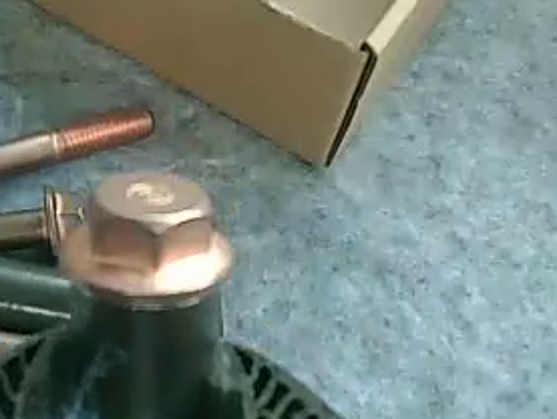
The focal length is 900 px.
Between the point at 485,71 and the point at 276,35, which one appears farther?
the point at 485,71

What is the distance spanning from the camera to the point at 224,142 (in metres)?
0.253

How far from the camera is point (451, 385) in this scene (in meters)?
0.229

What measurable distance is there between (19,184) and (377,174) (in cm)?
9.9

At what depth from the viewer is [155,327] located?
96 mm

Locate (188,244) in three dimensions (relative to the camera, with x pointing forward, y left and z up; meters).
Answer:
(0.095, 0.009, -0.004)

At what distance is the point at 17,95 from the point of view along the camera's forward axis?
249 mm

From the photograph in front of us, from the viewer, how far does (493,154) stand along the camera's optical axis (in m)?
0.268

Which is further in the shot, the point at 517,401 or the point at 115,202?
the point at 517,401

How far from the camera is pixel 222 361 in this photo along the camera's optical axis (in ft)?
0.355

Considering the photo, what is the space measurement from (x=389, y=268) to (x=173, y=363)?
0.489 feet

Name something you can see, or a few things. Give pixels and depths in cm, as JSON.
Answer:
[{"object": "box", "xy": [129, 1], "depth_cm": 23.7}, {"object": "dark sleeve", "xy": [129, 323], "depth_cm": 9.5}]

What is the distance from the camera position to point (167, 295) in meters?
0.093

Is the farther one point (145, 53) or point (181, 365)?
point (145, 53)

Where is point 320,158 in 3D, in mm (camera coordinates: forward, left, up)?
(249, -11, 14)

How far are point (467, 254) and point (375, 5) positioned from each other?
0.088 meters

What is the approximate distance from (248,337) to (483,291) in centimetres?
6.4

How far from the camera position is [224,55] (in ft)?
0.772
